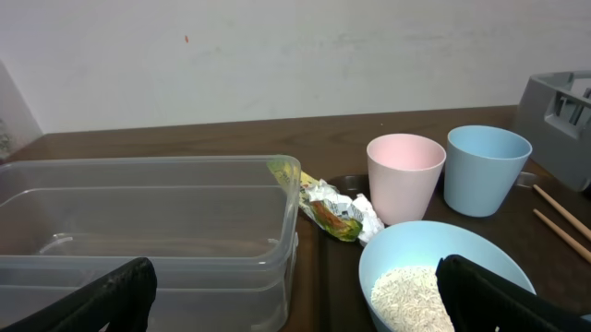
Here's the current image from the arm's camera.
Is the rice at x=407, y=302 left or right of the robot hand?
right
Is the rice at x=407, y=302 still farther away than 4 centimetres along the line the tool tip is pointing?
Yes.
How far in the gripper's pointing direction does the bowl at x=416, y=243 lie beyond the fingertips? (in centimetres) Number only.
13.8
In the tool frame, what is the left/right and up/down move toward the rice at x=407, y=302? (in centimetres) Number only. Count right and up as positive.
[8.9, -13.0]
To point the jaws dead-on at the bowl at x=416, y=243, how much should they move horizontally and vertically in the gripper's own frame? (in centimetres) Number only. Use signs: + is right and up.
[10.6, -10.5]
